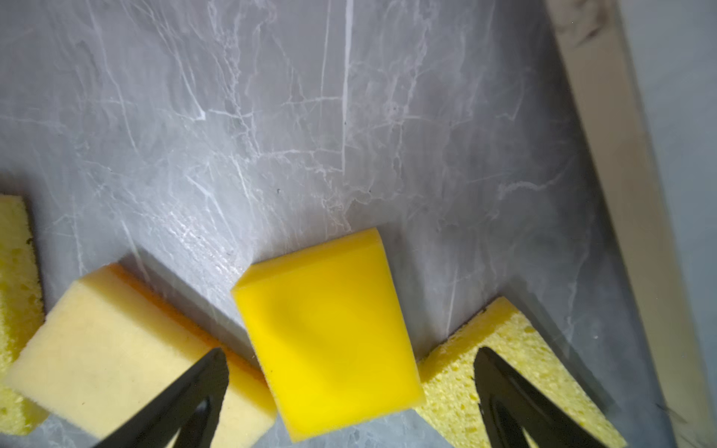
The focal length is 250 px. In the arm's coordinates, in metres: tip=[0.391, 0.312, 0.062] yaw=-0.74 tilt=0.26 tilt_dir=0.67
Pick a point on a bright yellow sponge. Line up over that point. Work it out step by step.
Bright yellow sponge: pixel (329, 333)
Spot straight below the gripper: (350, 319)
Offset right in the image ≈ -0.010 m
Offset up in the image ≈ -0.007 m
Image right, in the arm's axes = (cos(yaw), sin(yaw)) = (cos(-0.74), sin(-0.74)) = (0.738, -0.674)
Image up, in the arm's axes = (-sin(yaw), cos(yaw)) = (0.674, 0.738)
Move = offset right × image right + offset up × image up = -0.010 × (0.738, -0.674) + (-0.007) × (0.674, 0.738) = (-0.012, 0.002) m
New position = tip + move = (0.391, 0.312) + (-0.012, 0.002) = (0.379, 0.314) m
Distance to move = √((-0.012)² + 0.002²) = 0.012 m
Already lined up (within 0.02 m)? 0.012 < 0.02, so yes
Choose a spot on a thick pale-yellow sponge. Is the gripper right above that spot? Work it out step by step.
Thick pale-yellow sponge: pixel (117, 341)
Spot straight below the gripper: (350, 319)
Offset right in the image ≈ -0.112 m
Offset up in the image ≈ -0.010 m
Image right, in the arm's axes = (cos(yaw), sin(yaw)) = (cos(-0.74), sin(-0.74)) = (0.738, -0.674)
Image up, in the arm's axes = (-sin(yaw), cos(yaw)) = (0.674, 0.738)
Move = offset right × image right + offset up × image up = -0.112 × (0.738, -0.674) + (-0.010) × (0.674, 0.738) = (-0.089, 0.068) m
New position = tip + move = (0.391, 0.312) + (-0.089, 0.068) = (0.302, 0.380) m
Distance to move = √((-0.089)² + 0.068²) = 0.112 m
Lined up (within 0.02 m)? 0.112 ≥ 0.02, so no
